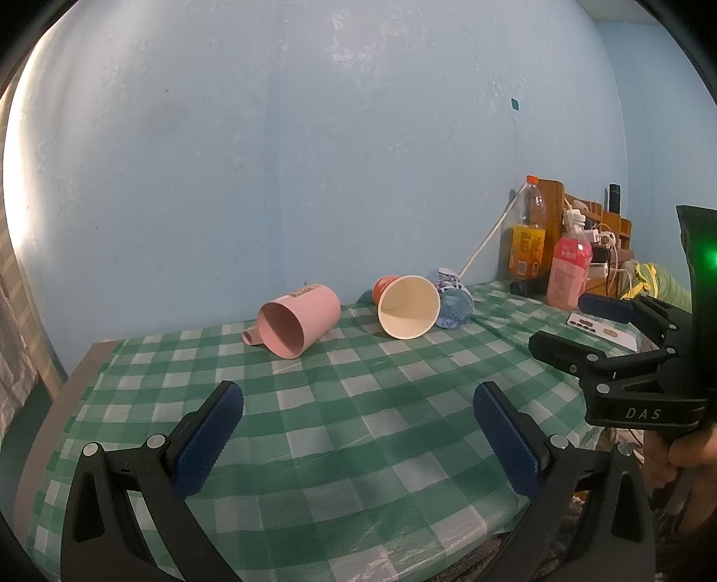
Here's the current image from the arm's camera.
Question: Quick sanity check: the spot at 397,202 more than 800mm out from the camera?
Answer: No.

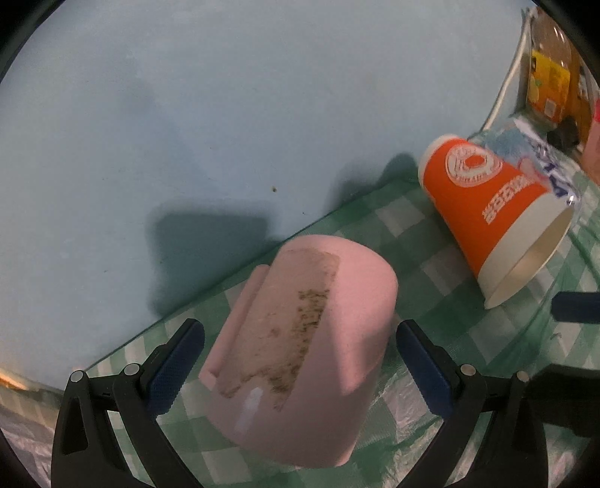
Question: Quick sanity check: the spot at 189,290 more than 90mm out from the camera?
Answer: Yes.

